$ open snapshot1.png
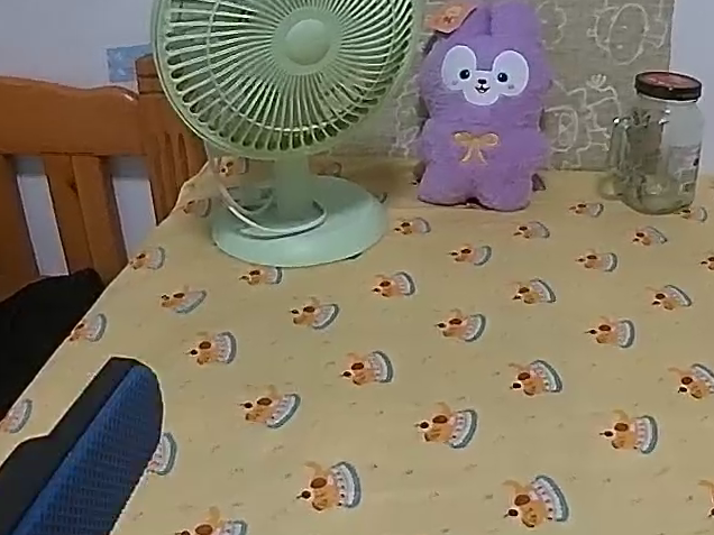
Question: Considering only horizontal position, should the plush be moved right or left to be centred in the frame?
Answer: left

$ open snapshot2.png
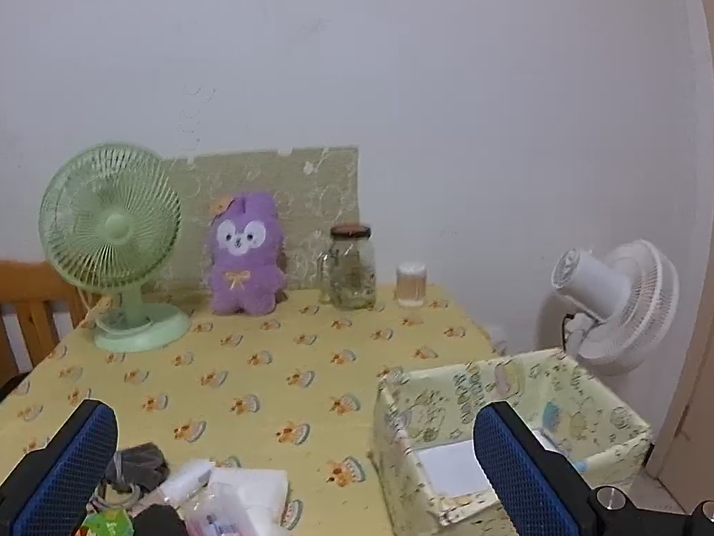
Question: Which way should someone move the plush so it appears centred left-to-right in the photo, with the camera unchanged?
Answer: right

